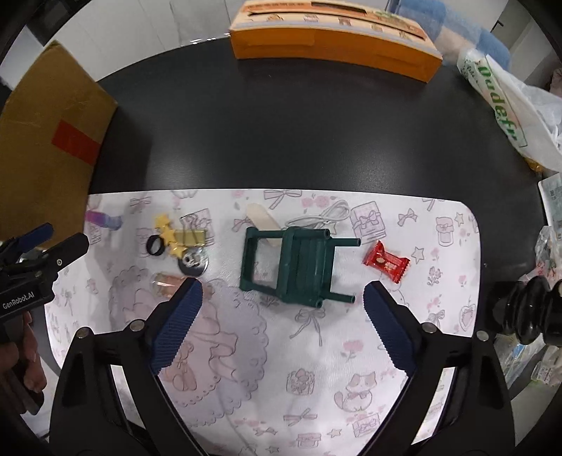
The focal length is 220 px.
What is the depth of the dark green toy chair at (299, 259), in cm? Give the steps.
True size: about 6.5 cm
Edges: (295, 303), (303, 227)
Apparent size = sqrt((303 - 295)^2 + (303 - 227)^2) = 76 px
Depth = focal length * true size / apparent size = 220 * 6.5 / 76 = 18.8 cm
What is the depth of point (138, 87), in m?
0.292
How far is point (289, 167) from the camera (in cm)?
24.0
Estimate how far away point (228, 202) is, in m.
0.236
